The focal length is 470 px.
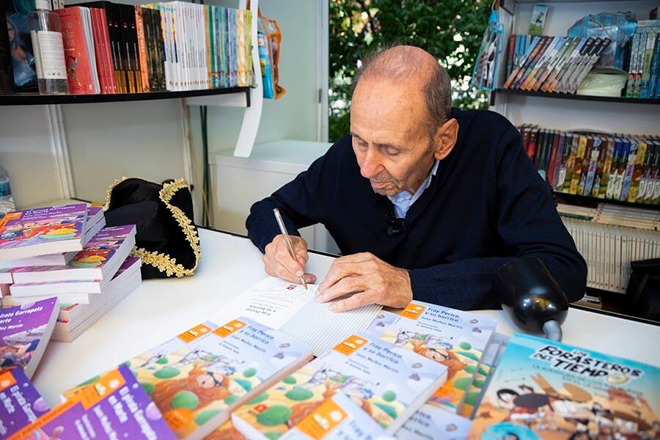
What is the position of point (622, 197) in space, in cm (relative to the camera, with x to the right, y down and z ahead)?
(144, -11, 232)

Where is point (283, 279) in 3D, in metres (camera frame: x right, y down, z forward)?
(-0.11, 0.14, 1.07)

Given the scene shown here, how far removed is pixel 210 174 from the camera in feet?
7.64

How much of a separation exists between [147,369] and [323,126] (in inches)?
109

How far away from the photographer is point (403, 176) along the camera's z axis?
108 centimetres

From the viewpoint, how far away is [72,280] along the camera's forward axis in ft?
2.95

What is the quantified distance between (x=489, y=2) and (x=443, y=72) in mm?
1963

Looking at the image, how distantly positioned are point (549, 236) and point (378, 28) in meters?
2.34

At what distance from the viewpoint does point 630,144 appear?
2.22 meters

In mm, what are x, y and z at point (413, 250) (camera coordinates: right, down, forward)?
(224, 82, 1268)

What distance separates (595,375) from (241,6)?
178cm

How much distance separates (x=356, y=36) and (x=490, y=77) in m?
1.14

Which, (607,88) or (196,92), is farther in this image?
(607,88)

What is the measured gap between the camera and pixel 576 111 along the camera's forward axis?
2.51 m

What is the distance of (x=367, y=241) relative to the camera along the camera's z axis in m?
1.33

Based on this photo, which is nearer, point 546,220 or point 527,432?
point 527,432

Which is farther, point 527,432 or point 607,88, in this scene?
point 607,88

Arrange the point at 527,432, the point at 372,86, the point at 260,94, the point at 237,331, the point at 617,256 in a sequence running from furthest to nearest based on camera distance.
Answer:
the point at 617,256
the point at 260,94
the point at 372,86
the point at 237,331
the point at 527,432

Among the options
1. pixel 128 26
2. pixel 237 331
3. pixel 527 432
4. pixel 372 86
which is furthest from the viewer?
pixel 128 26

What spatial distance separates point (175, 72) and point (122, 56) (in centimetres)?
20

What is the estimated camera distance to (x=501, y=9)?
230 centimetres

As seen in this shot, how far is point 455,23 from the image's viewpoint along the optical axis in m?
2.81

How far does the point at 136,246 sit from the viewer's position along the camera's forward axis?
3.67 feet
